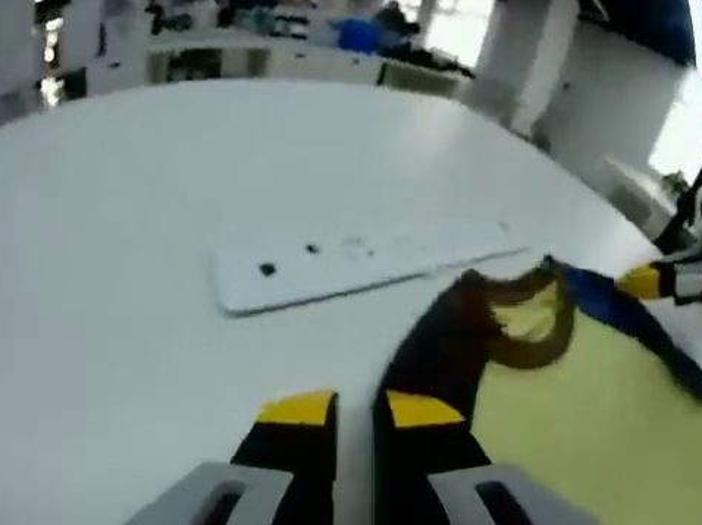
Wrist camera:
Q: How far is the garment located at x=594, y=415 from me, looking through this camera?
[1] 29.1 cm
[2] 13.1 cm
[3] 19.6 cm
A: [2] 13.1 cm
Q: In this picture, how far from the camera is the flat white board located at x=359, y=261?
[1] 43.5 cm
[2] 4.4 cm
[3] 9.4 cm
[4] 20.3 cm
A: [4] 20.3 cm
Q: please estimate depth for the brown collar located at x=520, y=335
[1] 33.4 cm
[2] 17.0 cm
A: [2] 17.0 cm
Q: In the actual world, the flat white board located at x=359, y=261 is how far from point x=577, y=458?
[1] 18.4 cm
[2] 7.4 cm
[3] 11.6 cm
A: [1] 18.4 cm
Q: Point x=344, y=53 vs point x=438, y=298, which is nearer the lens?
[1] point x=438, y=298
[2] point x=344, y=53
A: [1] point x=438, y=298
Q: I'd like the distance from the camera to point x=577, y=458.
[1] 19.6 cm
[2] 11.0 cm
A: [2] 11.0 cm
